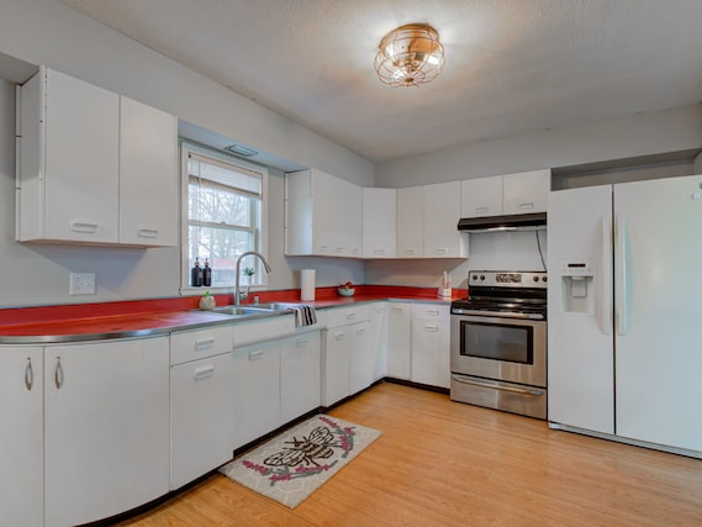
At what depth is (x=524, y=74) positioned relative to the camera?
247 centimetres

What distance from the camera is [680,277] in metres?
2.50

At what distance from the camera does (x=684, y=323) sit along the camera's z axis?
2.49m

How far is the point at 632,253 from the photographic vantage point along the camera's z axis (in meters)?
2.62

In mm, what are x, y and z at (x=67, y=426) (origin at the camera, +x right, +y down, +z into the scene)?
(-1223, 701, 1493)

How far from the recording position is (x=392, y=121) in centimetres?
322

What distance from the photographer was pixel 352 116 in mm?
3105

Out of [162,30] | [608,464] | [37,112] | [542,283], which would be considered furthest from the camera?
[542,283]

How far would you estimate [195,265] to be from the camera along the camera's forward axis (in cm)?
263

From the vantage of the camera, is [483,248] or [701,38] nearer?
[701,38]

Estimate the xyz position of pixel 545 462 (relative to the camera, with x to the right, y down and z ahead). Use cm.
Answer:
(125, 128, 236)

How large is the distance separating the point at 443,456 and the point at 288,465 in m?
1.02

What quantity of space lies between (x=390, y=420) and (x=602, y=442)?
60.2 inches

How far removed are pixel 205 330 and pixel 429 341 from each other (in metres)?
2.33

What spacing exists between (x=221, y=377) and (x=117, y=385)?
564 mm

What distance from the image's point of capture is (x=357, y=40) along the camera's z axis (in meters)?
2.04

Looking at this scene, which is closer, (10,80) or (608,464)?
(10,80)

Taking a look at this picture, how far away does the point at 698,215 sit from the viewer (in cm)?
246

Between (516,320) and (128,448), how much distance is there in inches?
114

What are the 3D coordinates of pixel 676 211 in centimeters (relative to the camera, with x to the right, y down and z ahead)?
(219, -35, 251)

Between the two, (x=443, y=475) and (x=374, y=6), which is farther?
(x=443, y=475)

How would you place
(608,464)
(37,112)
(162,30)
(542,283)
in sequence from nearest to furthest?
(37,112) < (162,30) < (608,464) < (542,283)

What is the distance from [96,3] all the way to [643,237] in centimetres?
359
